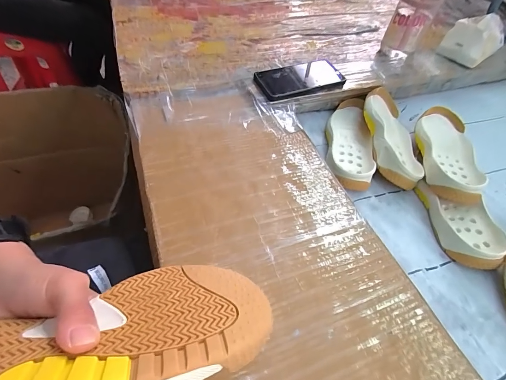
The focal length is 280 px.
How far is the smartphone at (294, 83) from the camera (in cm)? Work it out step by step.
Edge pixels: (259, 87), (340, 72)
Actual size across the view ≈ 15.8 cm
Apparent size = √((340 - 259)² + (87 - 72)²) = 82 px
Depth = focal length · actual size / apparent size = 280 · 15.8 / 82 = 54.0 cm
